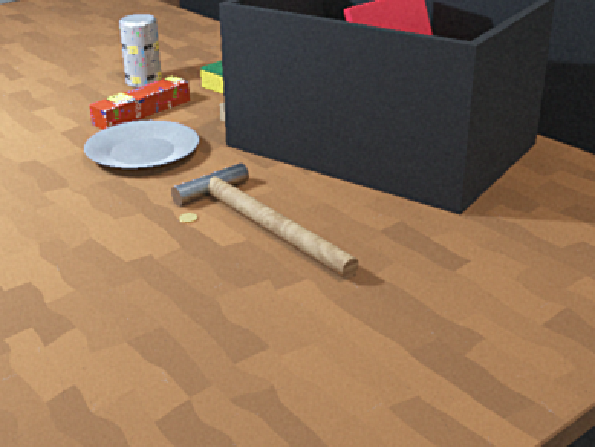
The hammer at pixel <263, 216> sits 986 millimeters from the camera.
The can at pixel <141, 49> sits 1404 millimeters from the camera.
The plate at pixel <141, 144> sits 1216 millimeters from the camera.
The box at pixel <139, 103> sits 1302 millimeters from the camera.
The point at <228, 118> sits 1191 millimeters from the camera.
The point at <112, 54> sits 1622 millimeters from the camera.
